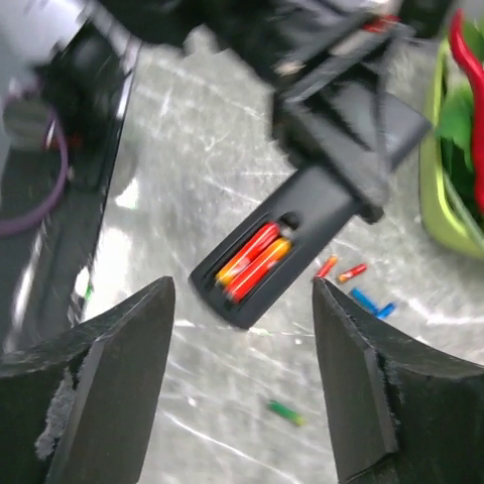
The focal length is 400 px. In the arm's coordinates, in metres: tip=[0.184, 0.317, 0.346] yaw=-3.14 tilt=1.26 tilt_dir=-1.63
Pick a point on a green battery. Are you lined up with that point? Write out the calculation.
Green battery: at (282, 410)
Going straight down, the gripper lands at: (222, 321)
Offset right in the image ~ 0.096 m
Offset up in the image ~ -0.053 m
Image right, in the arm's axes = (cos(yaw), sin(yaw)) = (cos(-3.14), sin(-3.14)) = (-1.000, -0.002)
Image up, in the arm's axes = (-sin(yaw), cos(yaw)) = (0.002, -1.000)
Move = offset right * image right + offset up * image up = 0.096 * (-1.000, -0.002) + (-0.053) * (0.002, -1.000) = (-0.096, 0.053) m
New position = tip + move = (0.184, 0.317) + (-0.096, 0.053) = (0.088, 0.370) m
Distance to move = sqrt((-0.096)**2 + 0.053**2) = 0.110 m
Lined up (within 0.02 m)? 0.110 >= 0.02, so no
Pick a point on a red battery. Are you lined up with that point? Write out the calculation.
Red battery: at (266, 234)
Going straight down, the gripper lands at: (222, 321)
Offset right in the image ~ 0.022 m
Offset up in the image ~ 0.048 m
Image right, in the arm's axes = (cos(yaw), sin(yaw)) = (cos(-3.14), sin(-3.14)) = (-1.000, -0.002)
Image up, in the arm's axes = (-sin(yaw), cos(yaw)) = (0.002, -1.000)
Move = offset right * image right + offset up * image up = 0.022 * (-1.000, -0.002) + 0.048 * (0.002, -1.000) = (-0.022, -0.048) m
New position = tip + move = (0.184, 0.317) + (-0.022, -0.048) = (0.162, 0.269) m
Distance to move = sqrt((-0.022)**2 + (-0.048)**2) = 0.053 m
Lined up (within 0.02 m)? 0.053 >= 0.02, so no
